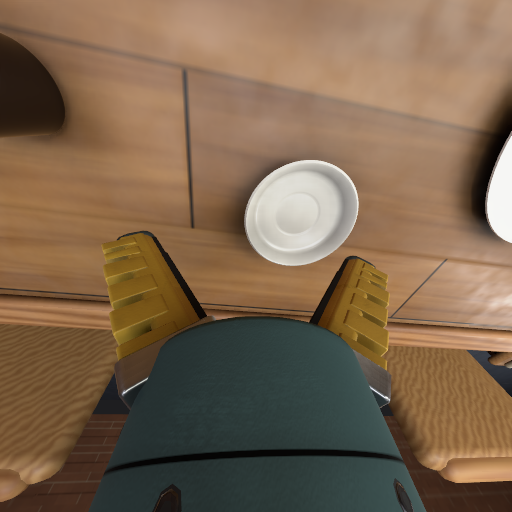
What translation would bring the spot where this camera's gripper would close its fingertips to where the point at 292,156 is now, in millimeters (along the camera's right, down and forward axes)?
(36, -96, 49)

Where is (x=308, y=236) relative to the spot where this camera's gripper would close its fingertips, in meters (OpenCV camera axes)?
(0.062, -0.027, 0.089)

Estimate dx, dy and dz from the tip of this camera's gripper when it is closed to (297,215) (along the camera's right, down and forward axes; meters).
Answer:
(0.046, -0.048, 0.076)

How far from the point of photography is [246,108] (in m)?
0.15

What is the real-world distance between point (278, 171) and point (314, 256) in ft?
0.34

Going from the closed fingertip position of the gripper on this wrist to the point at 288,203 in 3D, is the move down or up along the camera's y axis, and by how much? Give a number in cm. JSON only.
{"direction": "up", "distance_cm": 5.9}

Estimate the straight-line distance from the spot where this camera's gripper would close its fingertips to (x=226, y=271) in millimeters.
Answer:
135

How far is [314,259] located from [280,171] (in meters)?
0.10

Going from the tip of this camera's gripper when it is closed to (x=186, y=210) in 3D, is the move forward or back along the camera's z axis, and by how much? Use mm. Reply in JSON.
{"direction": "forward", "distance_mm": 76}

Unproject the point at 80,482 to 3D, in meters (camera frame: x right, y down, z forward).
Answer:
(-2.395, 3.091, 2.490)

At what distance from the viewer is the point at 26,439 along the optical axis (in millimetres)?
365

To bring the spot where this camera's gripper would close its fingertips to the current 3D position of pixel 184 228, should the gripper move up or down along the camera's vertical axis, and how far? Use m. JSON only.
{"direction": "up", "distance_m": 0.036}

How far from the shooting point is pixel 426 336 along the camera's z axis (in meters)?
0.33

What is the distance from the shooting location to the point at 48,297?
26.4 centimetres

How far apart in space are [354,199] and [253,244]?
0.341 ft

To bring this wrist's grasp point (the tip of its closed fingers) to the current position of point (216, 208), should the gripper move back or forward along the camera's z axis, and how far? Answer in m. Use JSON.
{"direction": "forward", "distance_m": 0.076}

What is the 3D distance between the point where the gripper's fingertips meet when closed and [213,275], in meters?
0.14

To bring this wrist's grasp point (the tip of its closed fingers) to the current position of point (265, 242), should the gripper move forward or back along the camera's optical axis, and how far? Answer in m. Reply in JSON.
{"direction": "forward", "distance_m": 0.088}

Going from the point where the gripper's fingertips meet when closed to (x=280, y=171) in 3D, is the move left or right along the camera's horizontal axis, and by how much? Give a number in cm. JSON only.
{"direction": "right", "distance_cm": 2.2}

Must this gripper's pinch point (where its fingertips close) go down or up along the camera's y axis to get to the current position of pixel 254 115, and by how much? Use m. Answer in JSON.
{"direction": "up", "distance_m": 0.120}
